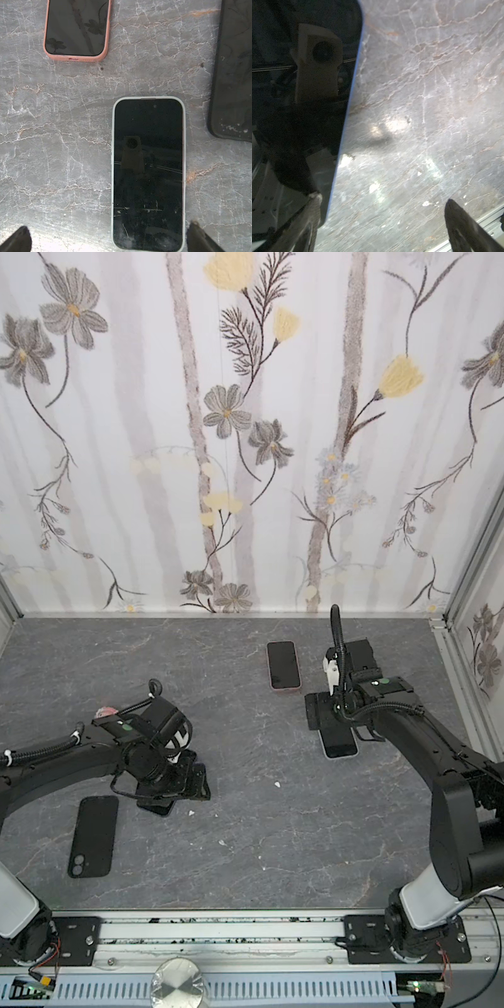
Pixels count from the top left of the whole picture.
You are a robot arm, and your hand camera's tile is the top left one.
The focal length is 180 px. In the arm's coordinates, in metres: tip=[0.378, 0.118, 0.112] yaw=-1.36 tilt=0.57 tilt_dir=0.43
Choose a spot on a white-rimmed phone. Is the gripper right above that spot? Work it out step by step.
White-rimmed phone: pixel (148, 175)
Where the gripper would land: (117, 195)
Error right in the image ≈ 0.033 m
Error up in the image ≈ 0.020 m
Image right, in the arm's axes = (cos(yaw), sin(yaw)) = (cos(-1.36), sin(-1.36)) = (0.209, -0.978)
Image up, in the arm's axes = (-sin(yaw), cos(yaw)) = (0.978, 0.209)
Move = error right × image right + error up × image up = 0.033 × (0.209, -0.978) + 0.020 × (0.978, 0.209) = (0.026, -0.028) m
New position = tip + move = (0.378, 0.118) + (0.026, -0.028) = (0.404, 0.090) m
Distance to move = √(0.026² + (-0.028)²) = 0.038 m
Lined up (within 0.02 m)? 0.038 ≥ 0.02, so no
